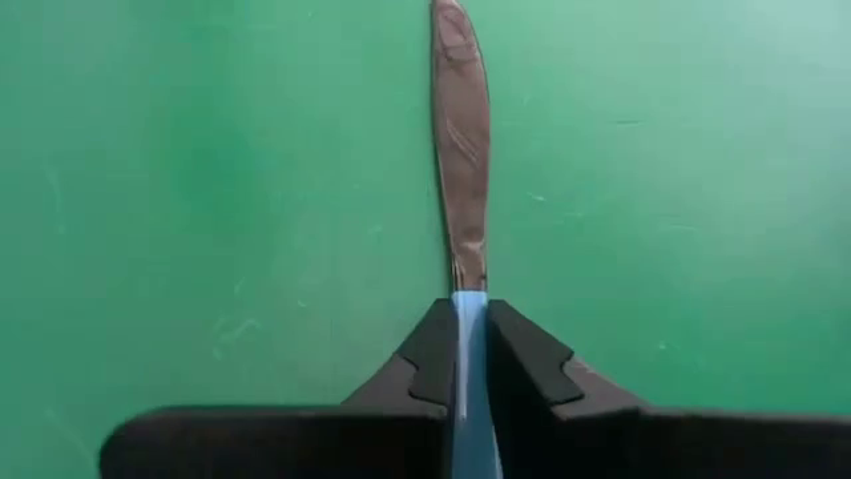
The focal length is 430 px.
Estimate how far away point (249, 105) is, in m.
0.117
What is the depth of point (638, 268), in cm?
11.4
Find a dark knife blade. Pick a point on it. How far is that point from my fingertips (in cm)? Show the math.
Where the fingertips would meet: pixel (469, 315), depth ≈ 10.9 cm
Dark knife blade: pixel (459, 84), depth ≈ 12.4 cm
Forward = object depth - fingertip depth = 12.4 - 10.9 = 1.5 cm
Right of the fingertips ≈ -0.1 cm
Down from the fingertips ≈ -6.4 cm
Distance = √(forward² + right² + down²) = √(1.5² + (-0.1)² + (-6.4)²) = 6.6 cm
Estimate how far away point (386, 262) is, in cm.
10.4
